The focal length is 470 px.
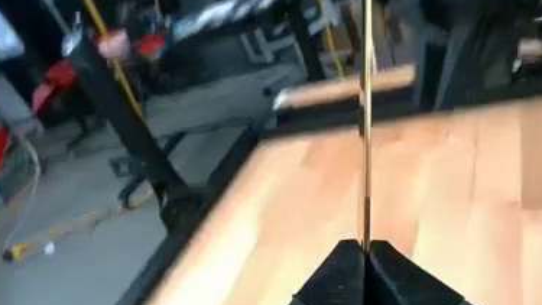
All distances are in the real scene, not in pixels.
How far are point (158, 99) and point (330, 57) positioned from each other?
2.436 meters

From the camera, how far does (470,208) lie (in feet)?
1.436

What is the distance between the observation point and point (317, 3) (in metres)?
2.738

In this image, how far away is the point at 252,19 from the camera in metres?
2.164

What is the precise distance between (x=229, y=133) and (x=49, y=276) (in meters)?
1.453

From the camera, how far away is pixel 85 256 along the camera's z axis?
2.696 metres

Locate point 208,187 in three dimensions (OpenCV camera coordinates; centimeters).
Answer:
(-8.7, 5.0, 67.1)

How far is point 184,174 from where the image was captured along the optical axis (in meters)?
3.132

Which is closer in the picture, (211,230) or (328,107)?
(211,230)

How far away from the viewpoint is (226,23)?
7.258 feet

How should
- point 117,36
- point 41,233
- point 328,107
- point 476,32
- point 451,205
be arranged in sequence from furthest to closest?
point 41,233 > point 117,36 > point 328,107 > point 451,205 > point 476,32

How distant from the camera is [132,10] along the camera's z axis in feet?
8.422

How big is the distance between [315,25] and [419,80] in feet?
8.116

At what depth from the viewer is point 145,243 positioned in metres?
2.549

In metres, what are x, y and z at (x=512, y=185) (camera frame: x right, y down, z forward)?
(0.238, 0.033, 0.440)

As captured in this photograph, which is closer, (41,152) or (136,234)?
(136,234)

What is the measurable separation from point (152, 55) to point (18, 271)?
5.224 feet
